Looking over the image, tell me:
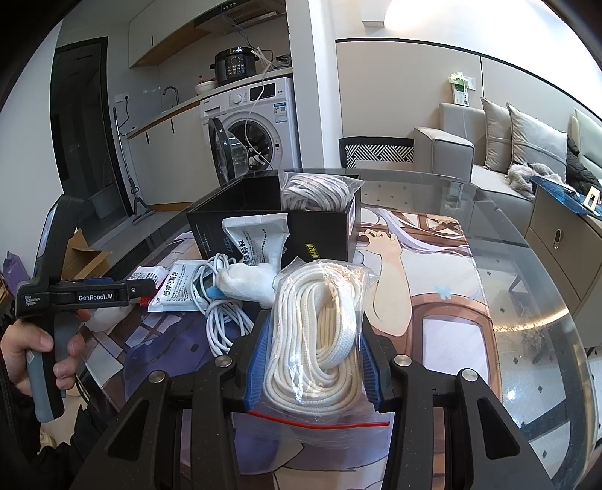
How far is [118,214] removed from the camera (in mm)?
1767

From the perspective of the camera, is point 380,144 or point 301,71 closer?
point 301,71

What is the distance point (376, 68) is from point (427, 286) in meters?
1.651

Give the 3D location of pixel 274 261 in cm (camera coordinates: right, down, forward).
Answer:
(-3.3, 0.0, 20.3)

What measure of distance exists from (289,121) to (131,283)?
1.140 metres

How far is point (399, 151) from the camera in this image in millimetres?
1427

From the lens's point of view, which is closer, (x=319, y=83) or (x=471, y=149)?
(x=471, y=149)

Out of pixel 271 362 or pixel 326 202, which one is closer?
pixel 271 362

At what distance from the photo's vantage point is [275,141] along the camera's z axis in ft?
3.688

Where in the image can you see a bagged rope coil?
[320, 332]

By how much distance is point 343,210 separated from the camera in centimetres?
18.4

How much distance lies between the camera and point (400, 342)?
0.530ft

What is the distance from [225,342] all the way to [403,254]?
8.10 inches

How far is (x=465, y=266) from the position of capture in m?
0.222

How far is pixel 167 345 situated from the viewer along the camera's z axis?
0.172 m

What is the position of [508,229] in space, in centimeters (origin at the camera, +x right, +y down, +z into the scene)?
(32.8, -5.2, 28.0)

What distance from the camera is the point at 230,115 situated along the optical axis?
1070mm

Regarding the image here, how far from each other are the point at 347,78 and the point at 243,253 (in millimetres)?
1655
